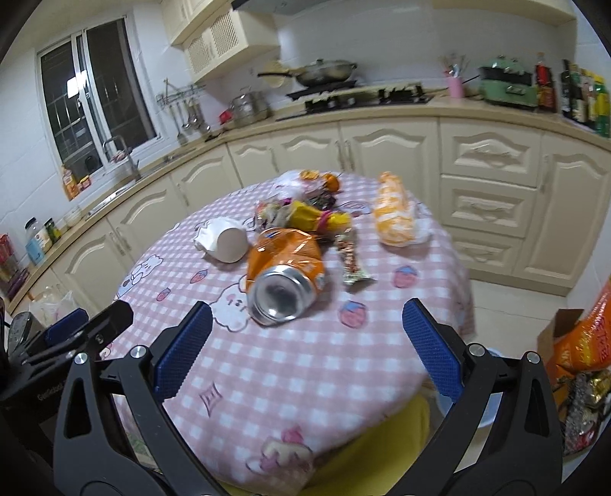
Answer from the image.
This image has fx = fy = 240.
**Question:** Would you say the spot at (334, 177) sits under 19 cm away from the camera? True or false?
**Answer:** False.

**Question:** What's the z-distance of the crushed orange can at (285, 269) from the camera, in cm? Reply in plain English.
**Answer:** The z-distance from the camera to the crushed orange can at (285, 269) is 21.3 cm.

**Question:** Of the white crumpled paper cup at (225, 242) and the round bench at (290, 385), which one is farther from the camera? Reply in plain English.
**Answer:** Of the round bench at (290, 385) and the white crumpled paper cup at (225, 242), the camera is farther from the white crumpled paper cup.

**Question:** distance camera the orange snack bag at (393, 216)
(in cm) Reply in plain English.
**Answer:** The picture puts the orange snack bag at (393, 216) at a depth of 25.3 cm.

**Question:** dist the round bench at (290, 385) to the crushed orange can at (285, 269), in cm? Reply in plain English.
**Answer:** The crushed orange can at (285, 269) lies at a distance from the round bench at (290, 385) of about 10.4 cm.

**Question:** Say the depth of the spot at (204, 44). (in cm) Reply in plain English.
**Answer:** The distance from the camera to the spot at (204, 44) is 121.8 cm.

